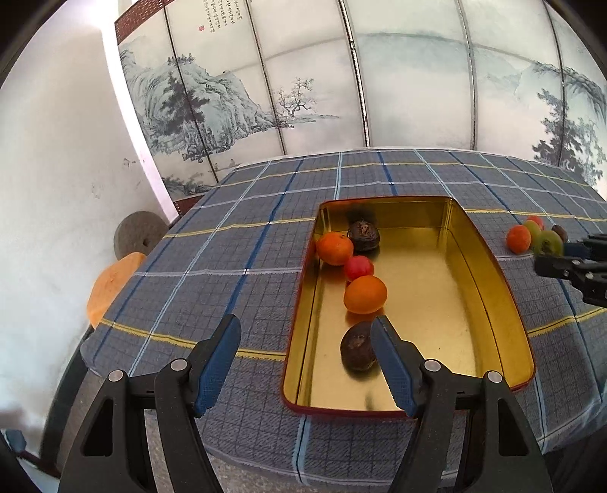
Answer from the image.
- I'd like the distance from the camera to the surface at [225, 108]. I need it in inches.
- 40.9 inches
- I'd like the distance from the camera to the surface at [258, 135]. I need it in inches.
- 44.6 inches
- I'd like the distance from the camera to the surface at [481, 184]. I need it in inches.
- 13.7 inches
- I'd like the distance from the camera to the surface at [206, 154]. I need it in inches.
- 49.2 inches
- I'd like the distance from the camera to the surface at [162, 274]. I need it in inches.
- 12.7 inches
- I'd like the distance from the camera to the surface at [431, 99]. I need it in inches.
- 26.3 inches
